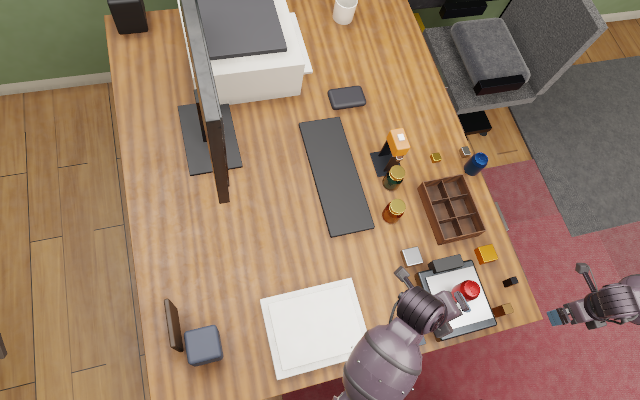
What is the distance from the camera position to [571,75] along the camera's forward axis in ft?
9.831

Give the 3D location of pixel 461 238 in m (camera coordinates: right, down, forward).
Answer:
(0.484, 0.132, 1.560)

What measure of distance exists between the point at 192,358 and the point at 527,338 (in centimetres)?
175.0

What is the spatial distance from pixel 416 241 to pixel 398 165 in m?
0.268

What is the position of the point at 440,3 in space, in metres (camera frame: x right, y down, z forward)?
(0.601, -0.980, 2.275)

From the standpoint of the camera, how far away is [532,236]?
249.5 centimetres

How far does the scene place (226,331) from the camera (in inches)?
53.83

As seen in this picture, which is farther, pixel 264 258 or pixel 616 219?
pixel 616 219

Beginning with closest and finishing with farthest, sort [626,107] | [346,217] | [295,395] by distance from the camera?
[346,217] → [295,395] → [626,107]

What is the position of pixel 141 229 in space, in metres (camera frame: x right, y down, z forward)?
(-0.567, 0.094, 1.451)

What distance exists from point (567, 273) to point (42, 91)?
2977mm

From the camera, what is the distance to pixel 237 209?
1521 mm

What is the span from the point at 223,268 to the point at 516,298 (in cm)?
97.7

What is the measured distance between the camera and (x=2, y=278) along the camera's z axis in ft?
6.771

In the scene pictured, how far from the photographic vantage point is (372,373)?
2.625 feet

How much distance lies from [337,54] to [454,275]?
97.6cm

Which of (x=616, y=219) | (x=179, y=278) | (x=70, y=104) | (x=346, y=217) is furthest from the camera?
(x=616, y=219)

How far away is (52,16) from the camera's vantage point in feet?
6.715

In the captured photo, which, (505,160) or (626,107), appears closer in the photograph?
(505,160)

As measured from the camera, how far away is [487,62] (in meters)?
2.182

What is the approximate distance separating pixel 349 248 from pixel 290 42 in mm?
744

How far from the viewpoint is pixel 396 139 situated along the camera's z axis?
150.1 cm

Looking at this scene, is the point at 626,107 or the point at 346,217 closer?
the point at 346,217
